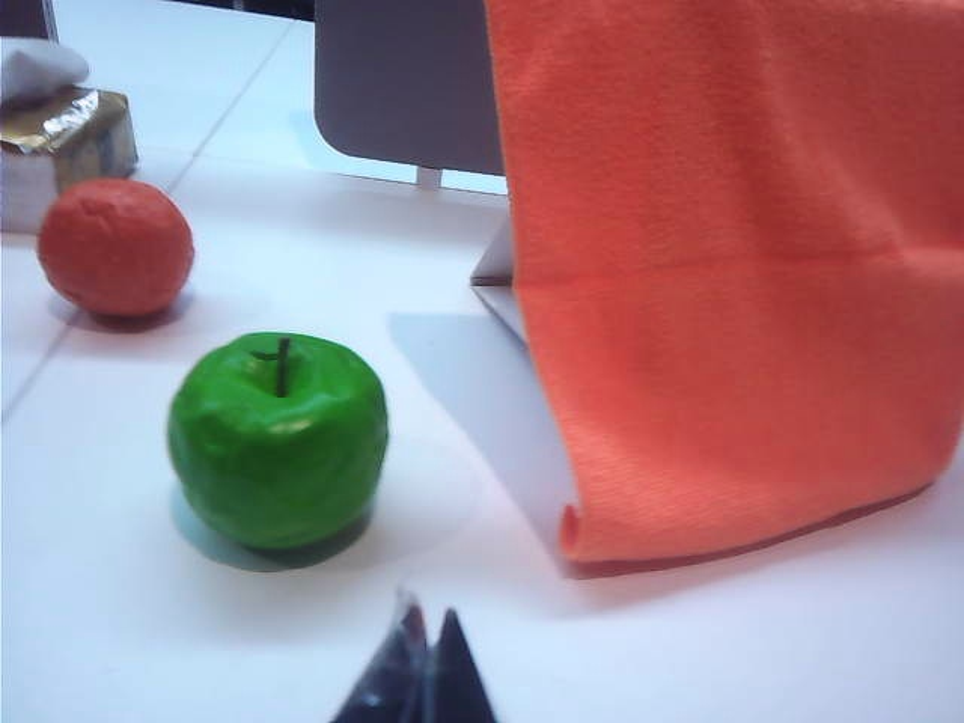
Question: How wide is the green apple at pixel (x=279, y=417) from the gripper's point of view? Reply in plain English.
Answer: Roughly 7.5 centimetres.

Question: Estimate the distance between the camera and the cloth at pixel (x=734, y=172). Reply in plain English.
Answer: About 28.1 centimetres.

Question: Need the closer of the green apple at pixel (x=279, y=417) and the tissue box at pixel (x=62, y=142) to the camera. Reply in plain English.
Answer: The green apple is closer.

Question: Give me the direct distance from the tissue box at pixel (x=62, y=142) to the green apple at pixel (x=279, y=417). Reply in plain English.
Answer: ~31.7 centimetres

